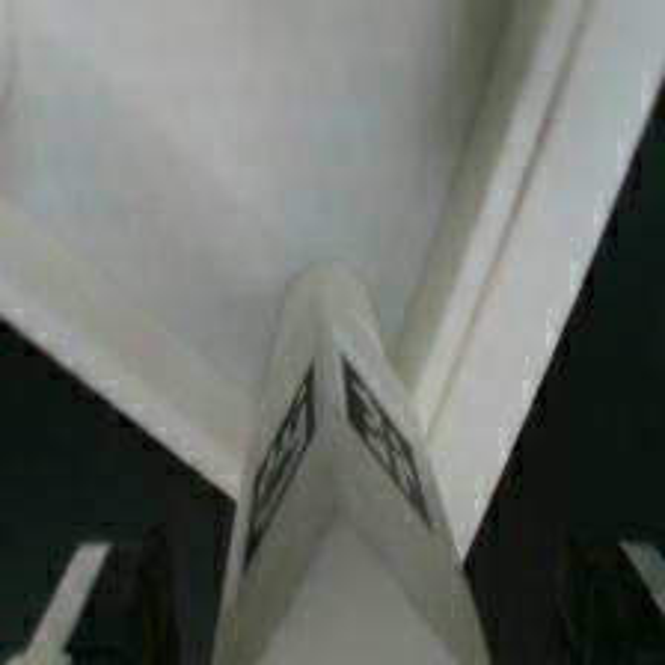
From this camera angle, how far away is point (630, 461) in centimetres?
16.4

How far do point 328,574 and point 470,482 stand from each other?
0.083 metres

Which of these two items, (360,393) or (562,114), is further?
(562,114)

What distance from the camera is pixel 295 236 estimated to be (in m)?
0.142

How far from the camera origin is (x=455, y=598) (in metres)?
0.074

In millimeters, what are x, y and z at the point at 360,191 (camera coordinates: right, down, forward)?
(7, -23, 140)

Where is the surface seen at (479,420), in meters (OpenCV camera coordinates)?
(0.039, 0.014, 0.127)

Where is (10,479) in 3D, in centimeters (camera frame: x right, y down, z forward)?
(-10.6, 2.8, 15.3)

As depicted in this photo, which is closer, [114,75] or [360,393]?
[360,393]

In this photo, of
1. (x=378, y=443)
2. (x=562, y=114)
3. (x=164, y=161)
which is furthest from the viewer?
(x=164, y=161)

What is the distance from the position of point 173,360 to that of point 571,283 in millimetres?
109

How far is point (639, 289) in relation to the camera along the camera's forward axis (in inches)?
5.99

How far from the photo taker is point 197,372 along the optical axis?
14.0 cm

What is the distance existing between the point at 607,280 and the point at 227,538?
5.26 inches

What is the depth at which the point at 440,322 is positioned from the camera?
123 mm

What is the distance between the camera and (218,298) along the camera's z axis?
14.4 centimetres

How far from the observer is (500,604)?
0.171m

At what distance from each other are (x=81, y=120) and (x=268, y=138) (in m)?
0.052

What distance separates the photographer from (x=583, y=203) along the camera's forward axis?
0.118m

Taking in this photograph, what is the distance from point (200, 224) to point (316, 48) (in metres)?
0.045

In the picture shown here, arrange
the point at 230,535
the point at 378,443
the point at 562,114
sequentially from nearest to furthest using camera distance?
the point at 378,443 < the point at 562,114 < the point at 230,535

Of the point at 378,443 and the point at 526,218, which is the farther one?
the point at 526,218

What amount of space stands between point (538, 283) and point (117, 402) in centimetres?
10.9
